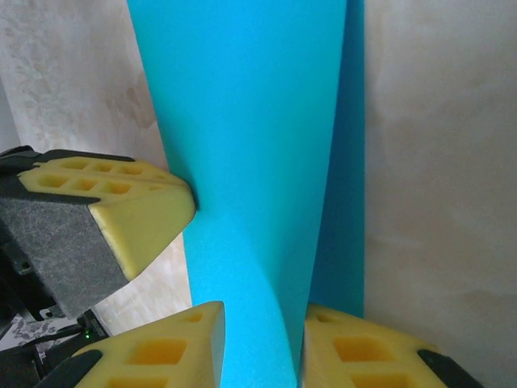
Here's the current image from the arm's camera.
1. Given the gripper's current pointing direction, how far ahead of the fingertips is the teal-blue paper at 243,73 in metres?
0.033 m
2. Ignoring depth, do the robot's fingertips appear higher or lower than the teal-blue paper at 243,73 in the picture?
lower
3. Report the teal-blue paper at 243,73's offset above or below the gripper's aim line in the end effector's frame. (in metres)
up by 0.065 m
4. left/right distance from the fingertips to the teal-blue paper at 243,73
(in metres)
left by 0.005 m
